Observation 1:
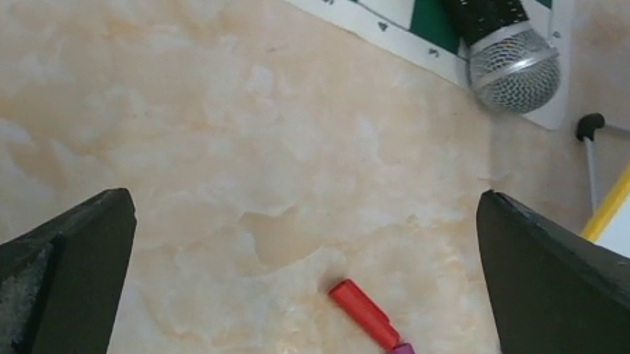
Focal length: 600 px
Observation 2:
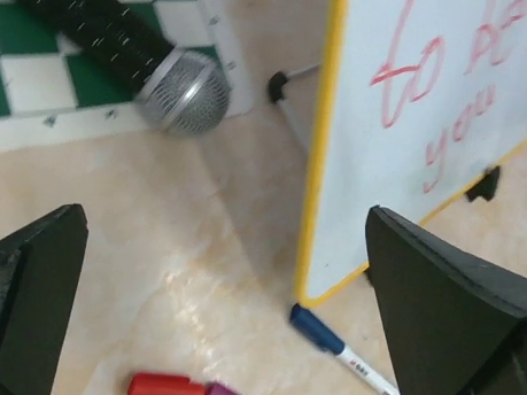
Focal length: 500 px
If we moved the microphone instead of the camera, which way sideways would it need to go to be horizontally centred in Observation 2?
Right
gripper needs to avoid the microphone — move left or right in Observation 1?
Left
